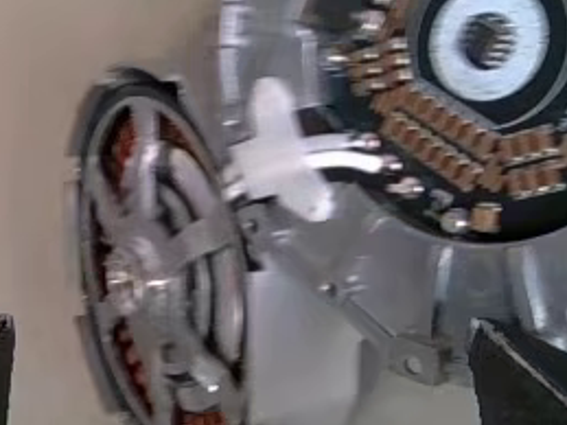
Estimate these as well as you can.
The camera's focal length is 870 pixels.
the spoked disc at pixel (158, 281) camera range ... 7.3 inches.
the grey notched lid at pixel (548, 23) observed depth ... 4.5 inches.
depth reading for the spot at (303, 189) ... 5.4 inches.
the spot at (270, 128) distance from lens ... 5.4 inches.
